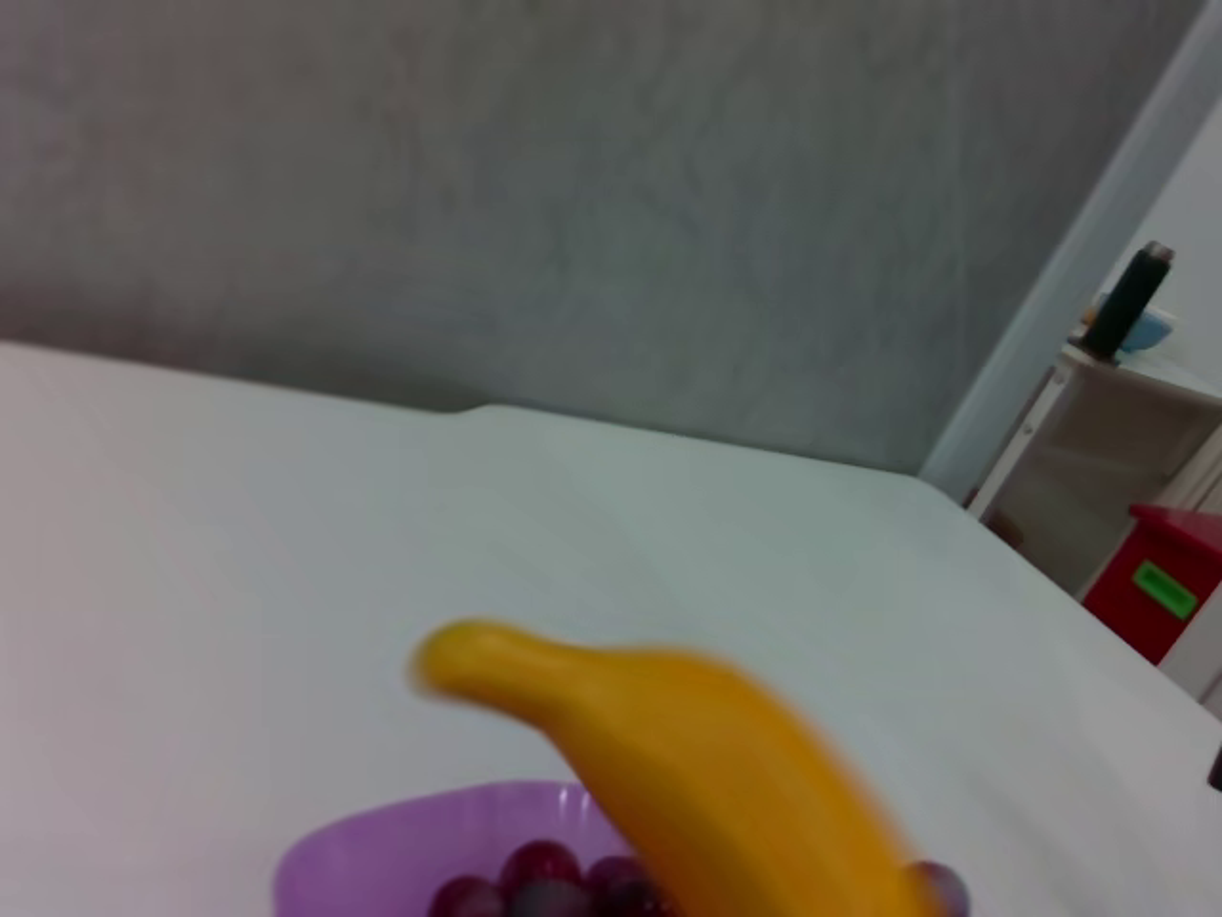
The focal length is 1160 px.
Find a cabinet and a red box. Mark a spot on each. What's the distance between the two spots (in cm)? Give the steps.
Cabinet: pixel (1098, 461), depth ≈ 175.6 cm
Red box: pixel (1156, 583), depth ≈ 143.4 cm
Gap in the image plane ≈ 16.5 cm
Depth gap = 175.6 - 143.4 = 32.2 cm
Total distance = √(gap in the image plane² + depth gap²) = √(16.5² + 32.2²) = 36.2 cm
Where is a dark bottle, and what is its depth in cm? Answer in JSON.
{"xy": [1131, 298], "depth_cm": 165.5}
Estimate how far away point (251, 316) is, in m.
0.548
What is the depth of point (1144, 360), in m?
1.789
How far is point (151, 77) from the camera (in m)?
0.469
